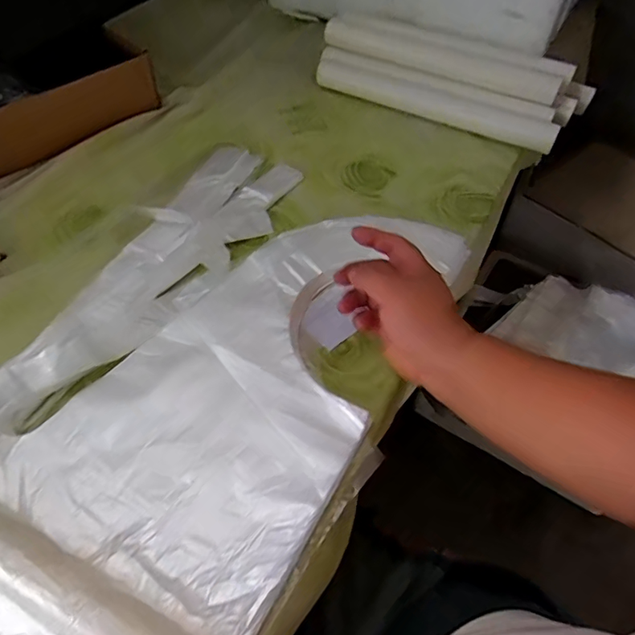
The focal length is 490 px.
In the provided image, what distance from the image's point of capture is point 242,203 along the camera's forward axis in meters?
0.588

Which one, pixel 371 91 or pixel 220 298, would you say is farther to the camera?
pixel 371 91

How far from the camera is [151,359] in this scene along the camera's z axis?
44.2 cm

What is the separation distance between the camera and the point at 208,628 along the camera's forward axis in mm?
325

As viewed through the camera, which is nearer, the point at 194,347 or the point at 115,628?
the point at 115,628

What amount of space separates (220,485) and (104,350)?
17.1 cm

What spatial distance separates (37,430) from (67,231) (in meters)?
0.260

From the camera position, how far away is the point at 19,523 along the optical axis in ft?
1.067

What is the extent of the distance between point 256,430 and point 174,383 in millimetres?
84

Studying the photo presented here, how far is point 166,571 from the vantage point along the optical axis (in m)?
0.343

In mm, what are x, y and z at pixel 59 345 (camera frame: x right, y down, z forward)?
(-231, 25, 440)

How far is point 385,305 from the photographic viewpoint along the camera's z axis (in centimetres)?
39.6

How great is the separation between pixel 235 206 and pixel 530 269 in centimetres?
77.3

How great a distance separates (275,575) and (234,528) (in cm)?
4.4

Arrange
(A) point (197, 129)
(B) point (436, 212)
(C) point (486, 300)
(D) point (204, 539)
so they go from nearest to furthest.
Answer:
(D) point (204, 539) < (B) point (436, 212) < (A) point (197, 129) < (C) point (486, 300)

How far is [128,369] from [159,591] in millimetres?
181

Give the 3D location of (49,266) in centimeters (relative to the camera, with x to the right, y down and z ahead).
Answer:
(-28.3, -5.4, 51.9)

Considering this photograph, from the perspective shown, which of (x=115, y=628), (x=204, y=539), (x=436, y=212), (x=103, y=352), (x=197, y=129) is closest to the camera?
(x=115, y=628)

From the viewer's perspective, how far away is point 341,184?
0.643 meters

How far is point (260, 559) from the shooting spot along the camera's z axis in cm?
34.6

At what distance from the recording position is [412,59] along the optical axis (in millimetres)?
739

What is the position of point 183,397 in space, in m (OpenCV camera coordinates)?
(-0.115, 0.069, 0.421)

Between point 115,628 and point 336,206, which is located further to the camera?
point 336,206
